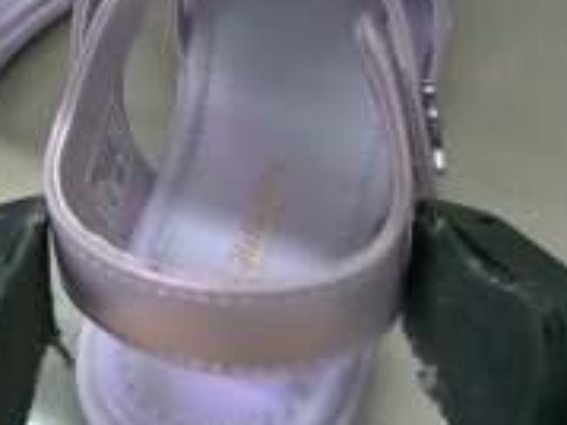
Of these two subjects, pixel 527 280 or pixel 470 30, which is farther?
pixel 470 30

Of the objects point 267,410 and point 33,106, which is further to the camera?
point 33,106

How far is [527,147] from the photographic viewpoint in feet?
0.573

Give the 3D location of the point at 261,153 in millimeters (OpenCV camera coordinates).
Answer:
(-5, -12, 146)

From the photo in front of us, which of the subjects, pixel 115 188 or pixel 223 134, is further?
pixel 223 134

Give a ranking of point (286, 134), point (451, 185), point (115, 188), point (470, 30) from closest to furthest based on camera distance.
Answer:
point (115, 188)
point (286, 134)
point (451, 185)
point (470, 30)

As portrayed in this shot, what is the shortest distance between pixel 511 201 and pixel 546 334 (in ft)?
0.320

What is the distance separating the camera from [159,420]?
4.80 inches

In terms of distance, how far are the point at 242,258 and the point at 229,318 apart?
0.056 metres

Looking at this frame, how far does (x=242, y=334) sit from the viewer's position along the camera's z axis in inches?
3.19

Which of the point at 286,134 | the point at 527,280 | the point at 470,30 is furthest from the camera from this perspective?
the point at 470,30

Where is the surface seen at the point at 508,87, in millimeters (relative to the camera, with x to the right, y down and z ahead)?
(55, -32, 184)

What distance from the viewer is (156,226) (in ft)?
0.459

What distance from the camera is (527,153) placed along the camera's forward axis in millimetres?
174

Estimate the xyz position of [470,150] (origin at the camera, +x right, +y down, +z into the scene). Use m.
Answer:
(0.043, -0.015, 0.173)

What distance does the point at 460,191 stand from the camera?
0.549ft

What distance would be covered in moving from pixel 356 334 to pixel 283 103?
0.229ft

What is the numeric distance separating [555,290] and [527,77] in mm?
121

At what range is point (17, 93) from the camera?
7.05 inches

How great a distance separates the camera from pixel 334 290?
0.084m

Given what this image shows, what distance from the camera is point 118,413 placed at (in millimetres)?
122

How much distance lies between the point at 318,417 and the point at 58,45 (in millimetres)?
126

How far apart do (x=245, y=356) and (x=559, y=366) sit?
0.033 m
